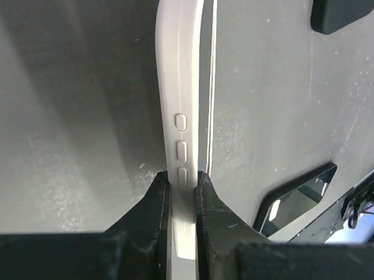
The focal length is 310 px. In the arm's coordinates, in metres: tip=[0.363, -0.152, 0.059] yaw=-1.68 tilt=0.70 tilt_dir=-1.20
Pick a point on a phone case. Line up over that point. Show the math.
Phone case: pixel (185, 71)
Going straight down, the gripper lands at: (139, 141)
Offset right in the image: about -0.015 m (measured parallel to the ground, though from here the point appears right of the landing spot)
Offset up in the image: about 0.065 m
Image right, in the arm's axes = (cos(yaw), sin(yaw)) = (cos(-1.68), sin(-1.68)) = (-0.109, -0.994)
Image up, in the arm's axes = (-sin(yaw), cos(yaw)) = (0.994, -0.109)
Move = offset right * image right + offset up * image up = -0.015 * (-0.109, -0.994) + 0.065 * (0.994, -0.109) = (0.066, 0.008) m
New position = tip + move = (0.363, -0.152) + (0.066, 0.008) = (0.429, -0.144) m
Length of the move = sqrt(0.066^2 + 0.008^2) = 0.066 m
Lined up before moving (within 0.02 m)? 0.066 >= 0.02, so no
